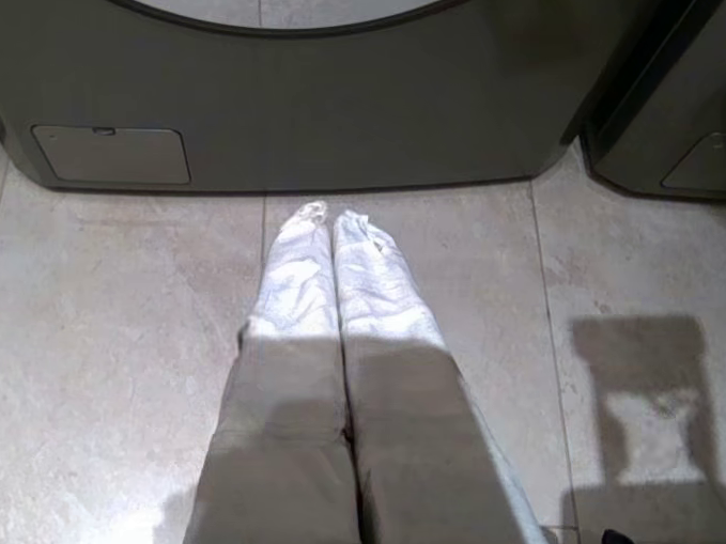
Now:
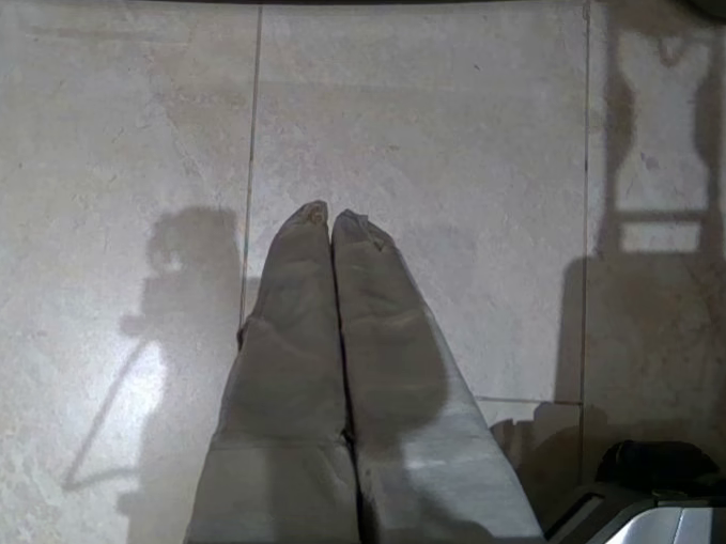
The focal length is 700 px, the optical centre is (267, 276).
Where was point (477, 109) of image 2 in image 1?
[449, 271]
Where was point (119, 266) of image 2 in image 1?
[144, 411]
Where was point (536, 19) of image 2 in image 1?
[489, 200]
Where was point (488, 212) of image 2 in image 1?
[467, 354]
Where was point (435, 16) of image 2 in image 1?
[407, 201]
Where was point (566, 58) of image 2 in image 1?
[518, 228]
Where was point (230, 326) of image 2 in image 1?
hidden
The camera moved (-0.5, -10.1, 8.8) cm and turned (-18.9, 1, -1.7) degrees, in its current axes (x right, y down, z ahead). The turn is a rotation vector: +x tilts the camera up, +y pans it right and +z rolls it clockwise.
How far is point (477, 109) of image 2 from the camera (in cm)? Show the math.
In image 1: (449, 271)
Lens distortion: small
Without the rotation = (449, 271) rotated by (18.9, -1, 1.7) degrees = (450, 37)
Shift in y = 37 - 109 = -72 px
Pixels from centre = 37 - 276 = -239 px
Depth = (focal length * move down - pixels from centre * move ahead) / shift = (700 * (-10.1) - (-239) * 8.8) / (-72) = (-7070 - (-2103.2)) / (-72) = -4966.8 / (-72) = 69.0 cm
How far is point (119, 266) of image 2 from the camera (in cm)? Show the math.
In image 1: (144, 411)
Lens distortion: small
Without the rotation = (144, 411) rotated by (18.9, -1, 1.7) degrees = (132, 174)
Shift in y = 174 - 266 = -92 px
Pixels from centre = 174 - 276 = -102 px
Depth = (focal length * move down - pixels from centre * move ahead) / shift = (700 * (-10.1) - (-102) * 8.8) / (-92) = (-7070 - (-897.6)) / (-92) = -6172.4 / (-92) = 67.1 cm
